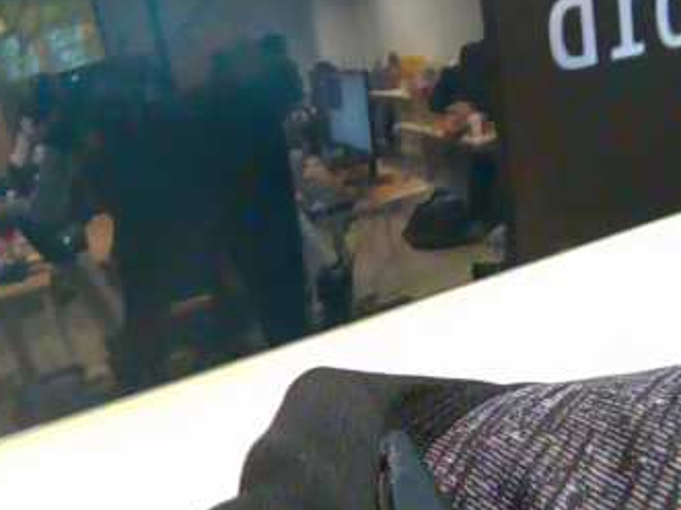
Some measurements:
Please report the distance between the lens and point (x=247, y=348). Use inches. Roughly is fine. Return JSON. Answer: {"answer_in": 30}
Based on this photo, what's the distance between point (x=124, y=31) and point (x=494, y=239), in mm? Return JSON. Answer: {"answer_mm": 471}
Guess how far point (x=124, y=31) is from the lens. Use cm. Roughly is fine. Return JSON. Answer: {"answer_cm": 63}
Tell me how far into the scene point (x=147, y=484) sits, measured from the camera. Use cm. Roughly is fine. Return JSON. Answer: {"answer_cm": 69}
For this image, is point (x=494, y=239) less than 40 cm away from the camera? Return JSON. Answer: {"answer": false}
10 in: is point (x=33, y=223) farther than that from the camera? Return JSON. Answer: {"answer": true}
